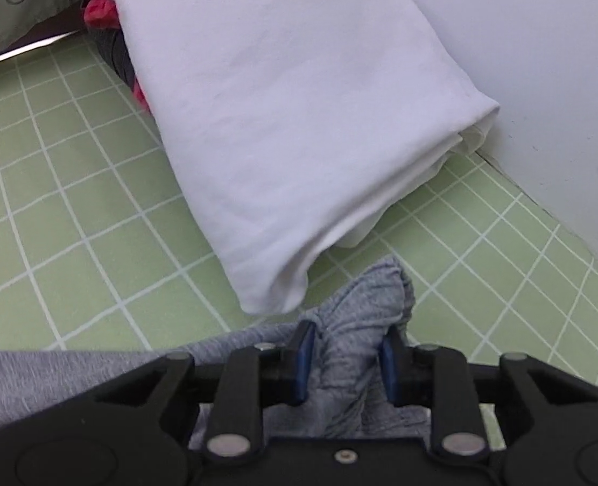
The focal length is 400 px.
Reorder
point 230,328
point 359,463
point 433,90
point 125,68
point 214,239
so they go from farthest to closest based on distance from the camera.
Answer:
point 125,68
point 433,90
point 230,328
point 214,239
point 359,463

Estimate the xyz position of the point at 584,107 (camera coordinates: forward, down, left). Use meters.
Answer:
(0.250, -0.109, -0.226)

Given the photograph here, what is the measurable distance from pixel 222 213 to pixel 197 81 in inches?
2.47

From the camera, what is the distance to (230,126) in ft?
0.552

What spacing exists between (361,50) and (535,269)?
20.5cm

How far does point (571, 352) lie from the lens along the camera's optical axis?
8.99 inches

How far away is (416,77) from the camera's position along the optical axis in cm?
22.4

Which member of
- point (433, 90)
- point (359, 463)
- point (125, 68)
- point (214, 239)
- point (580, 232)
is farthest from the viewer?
point (580, 232)

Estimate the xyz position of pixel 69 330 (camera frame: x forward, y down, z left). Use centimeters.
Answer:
(17.5, 4.4, 11.6)

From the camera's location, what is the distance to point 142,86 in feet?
0.579

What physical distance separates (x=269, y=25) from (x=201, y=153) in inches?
3.20

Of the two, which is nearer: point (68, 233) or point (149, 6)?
point (149, 6)

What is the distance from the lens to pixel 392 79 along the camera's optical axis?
215 mm

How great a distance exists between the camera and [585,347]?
233 millimetres

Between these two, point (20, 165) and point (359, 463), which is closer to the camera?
point (359, 463)

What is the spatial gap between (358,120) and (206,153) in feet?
0.248

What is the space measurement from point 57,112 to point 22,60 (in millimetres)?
111

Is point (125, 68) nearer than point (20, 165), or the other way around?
point (20, 165)

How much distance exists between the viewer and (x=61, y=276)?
7.48 inches

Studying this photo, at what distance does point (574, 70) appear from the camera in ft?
0.795

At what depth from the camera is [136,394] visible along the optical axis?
80 millimetres

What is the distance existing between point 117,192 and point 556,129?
0.337 metres

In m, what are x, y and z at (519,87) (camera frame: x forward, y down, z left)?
(0.287, -0.133, -0.184)
